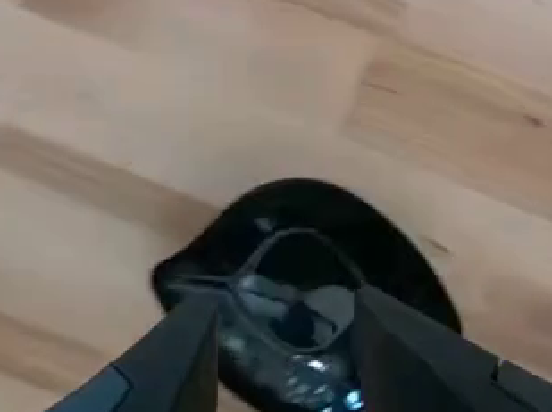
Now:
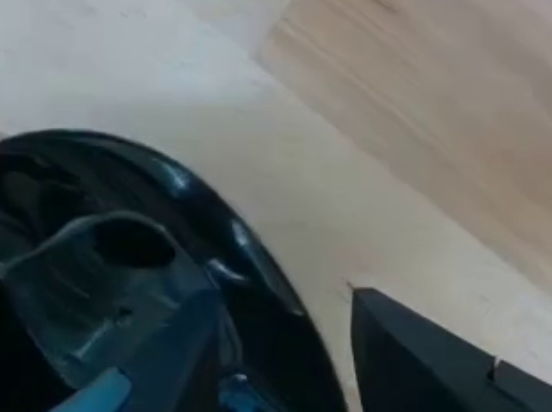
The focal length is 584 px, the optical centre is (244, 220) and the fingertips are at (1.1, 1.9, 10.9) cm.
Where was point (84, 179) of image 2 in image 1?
[275, 211]
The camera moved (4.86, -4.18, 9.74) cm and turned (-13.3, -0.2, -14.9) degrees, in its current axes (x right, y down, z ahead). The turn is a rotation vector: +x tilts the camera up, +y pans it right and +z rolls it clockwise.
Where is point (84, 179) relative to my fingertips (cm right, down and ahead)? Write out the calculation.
Match in image 1: (275, 211)
Lens distortion: small
Corrected for the turn = (275, 211) rotated by (13.3, 0.2, 14.9) degrees = (297, 83)
Parallax in x = 297 - 84 = 213 px
Pixels from centre = 297 - 244 = 53 px
Depth = (focal length * move right - pixels from centre * move ahead) / parallax = (584 * 4.86 - 53 * 9.74) / 213 = (2838.24 - 516.22) / 213 = 2322.02 / 213 = 10.9 cm
Right of the camera = (x - centre x) * depth / focal length = (84 - 244) * 10.9 / 584 = -3.0 cm
Down from the camera = (y - centre y) * depth / focal length = (179 - 220) * 10.9 / 584 = -0.8 cm
Offset = (right, down, depth) - fingertips = (-3.0, -0.8, 10.9) - (1.1, 1.9, 10.9) = (-4.1, -2.7, 0.0) cm
Between the fingers? no
